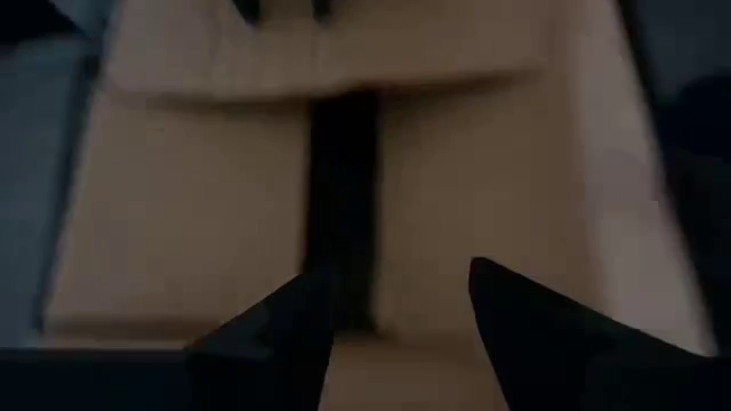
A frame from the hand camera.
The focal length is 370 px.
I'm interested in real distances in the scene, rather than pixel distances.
| measured distance the spot at pixel x=90, y=225 to the spot at pixel x=303, y=55 | 167 mm. |
| more remote of the spot at pixel x=121, y=153 and the spot at pixel x=655, y=46 | The spot at pixel x=655, y=46. |
| the spot at pixel x=481, y=248 distance from lens | 207 mm. |
| how much farther the spot at pixel x=455, y=93 is than the spot at pixel x=544, y=306 | 159 mm. |
| estimated 3D distance, the spot at pixel x=481, y=248 to the spot at pixel x=455, y=93 | 98 mm. |
| depth reading for the spot at pixel x=303, y=55 | 232 mm. |
